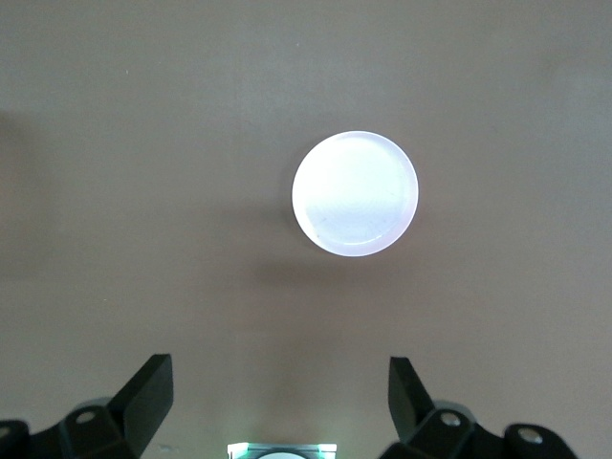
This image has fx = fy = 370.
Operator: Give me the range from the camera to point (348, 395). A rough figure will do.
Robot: 642 mm
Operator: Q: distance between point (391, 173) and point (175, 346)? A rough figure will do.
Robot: 448 mm
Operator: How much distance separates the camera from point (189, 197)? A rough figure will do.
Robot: 556 mm
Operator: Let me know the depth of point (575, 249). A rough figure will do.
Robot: 585 mm
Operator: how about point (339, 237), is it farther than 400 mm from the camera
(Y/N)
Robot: Y
